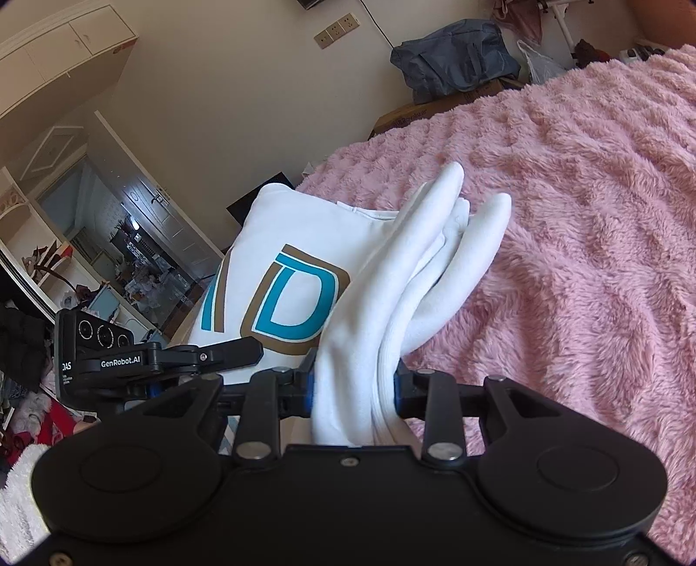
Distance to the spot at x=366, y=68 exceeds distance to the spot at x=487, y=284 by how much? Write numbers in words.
One thousand one hundred fifty-one millimetres.
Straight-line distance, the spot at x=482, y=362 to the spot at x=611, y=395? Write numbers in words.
One hundred thirteen millimetres.
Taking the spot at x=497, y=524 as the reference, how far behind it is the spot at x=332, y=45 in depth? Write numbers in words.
One thousand three hundred fifty-eight millimetres.
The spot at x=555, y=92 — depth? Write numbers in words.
Five hundred twenty-six millimetres.
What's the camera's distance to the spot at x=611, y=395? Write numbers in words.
One hundred sixty-five millimetres.
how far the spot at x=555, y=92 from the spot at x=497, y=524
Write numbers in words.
Eight hundred two millimetres.
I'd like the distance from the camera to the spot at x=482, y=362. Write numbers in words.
Two hundred forty-four millimetres.
